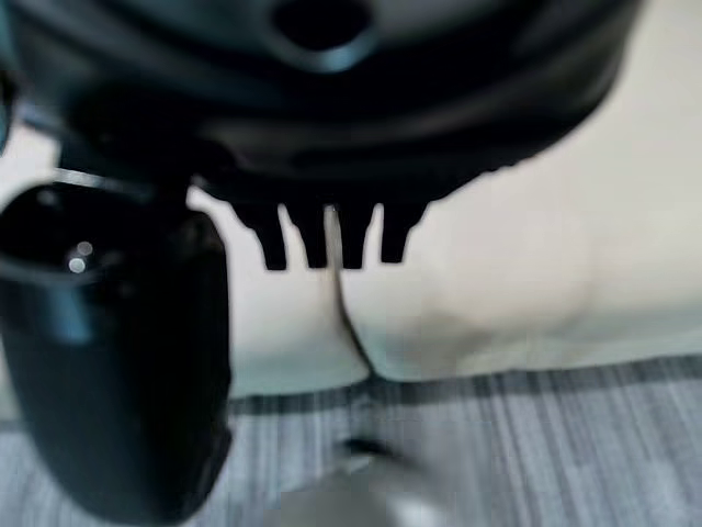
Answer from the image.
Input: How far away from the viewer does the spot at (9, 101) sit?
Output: 0.102 m
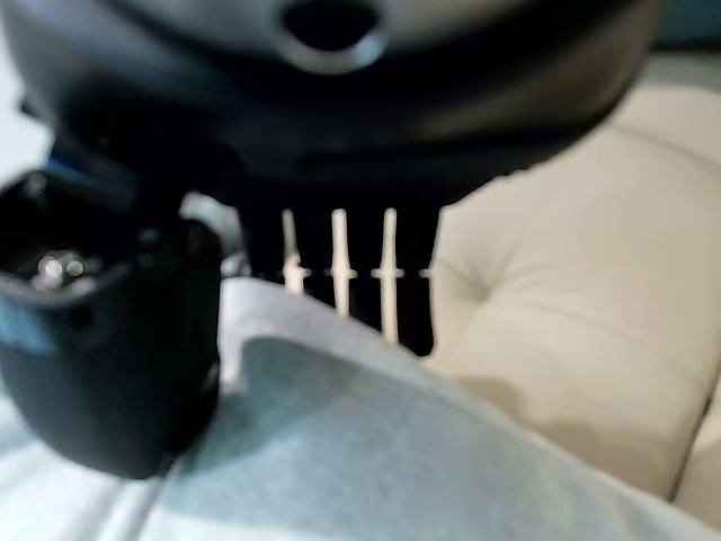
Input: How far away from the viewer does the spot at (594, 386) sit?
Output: 0.268 m
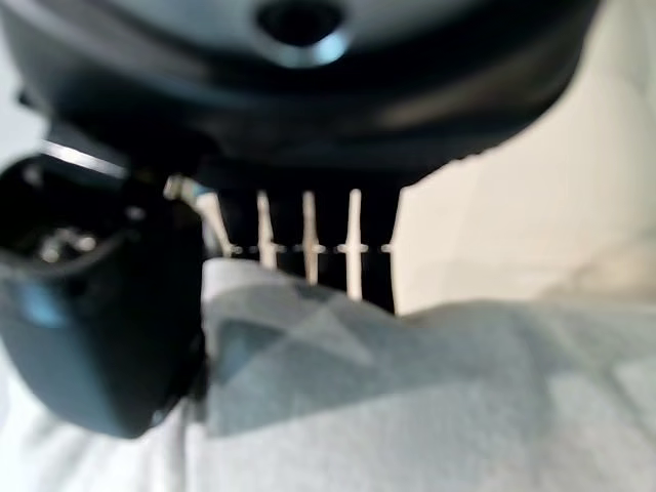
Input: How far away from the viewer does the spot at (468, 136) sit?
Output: 0.066 m
